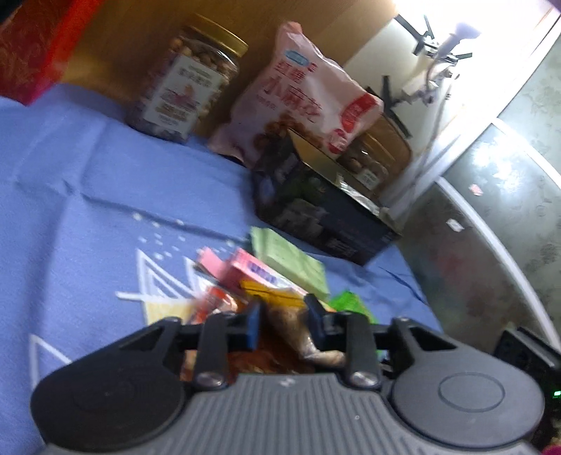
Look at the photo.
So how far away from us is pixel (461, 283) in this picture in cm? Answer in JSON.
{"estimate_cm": 54.8}
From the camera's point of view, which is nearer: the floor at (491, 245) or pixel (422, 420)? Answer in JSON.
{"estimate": "pixel (422, 420)"}
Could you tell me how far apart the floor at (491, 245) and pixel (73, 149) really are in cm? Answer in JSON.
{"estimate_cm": 77.7}
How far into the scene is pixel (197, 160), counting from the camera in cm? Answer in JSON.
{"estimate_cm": 28.8}
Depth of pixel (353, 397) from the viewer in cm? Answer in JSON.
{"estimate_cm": 5.3}
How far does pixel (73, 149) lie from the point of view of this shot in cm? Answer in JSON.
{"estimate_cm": 14.6}
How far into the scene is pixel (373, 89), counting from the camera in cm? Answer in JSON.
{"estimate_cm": 44.2}
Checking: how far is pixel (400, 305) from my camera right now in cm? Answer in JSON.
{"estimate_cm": 38.3}
